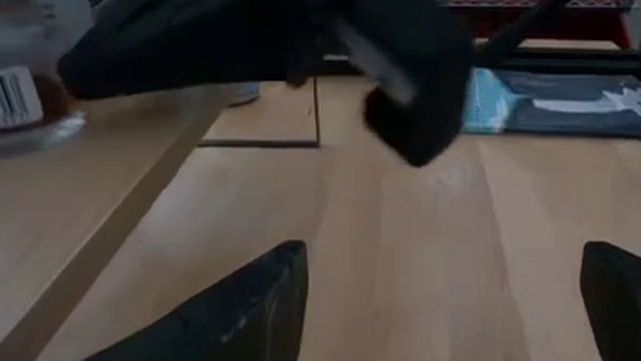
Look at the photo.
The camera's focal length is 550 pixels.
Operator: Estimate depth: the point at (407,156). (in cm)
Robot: 19.4 cm
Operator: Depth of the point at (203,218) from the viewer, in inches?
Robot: 16.7 in
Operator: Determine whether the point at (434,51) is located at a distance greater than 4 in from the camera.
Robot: yes
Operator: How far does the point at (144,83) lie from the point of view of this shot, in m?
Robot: 0.195 m
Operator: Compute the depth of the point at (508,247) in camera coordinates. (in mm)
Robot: 363 mm
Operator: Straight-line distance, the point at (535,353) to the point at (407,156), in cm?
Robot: 15.9 cm
